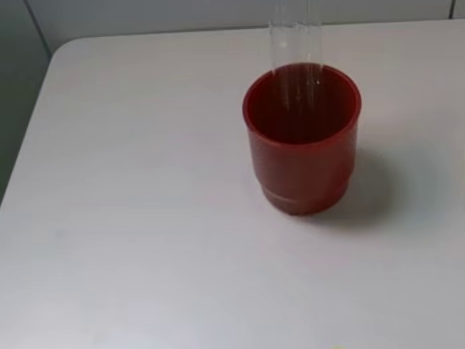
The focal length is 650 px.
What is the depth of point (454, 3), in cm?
58.3
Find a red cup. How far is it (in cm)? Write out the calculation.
Location: (295, 165)
Edges: (301, 64), (301, 214)
Span in pixels = 214 − 64 = 150 px
Physical span ≈ 11.2 cm
Distance = focal length × physical span ÷ span in pixels = 650 × 11.2 ÷ 150 = 48.5 cm
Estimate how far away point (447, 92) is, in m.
0.552
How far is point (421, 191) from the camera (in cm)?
50.4
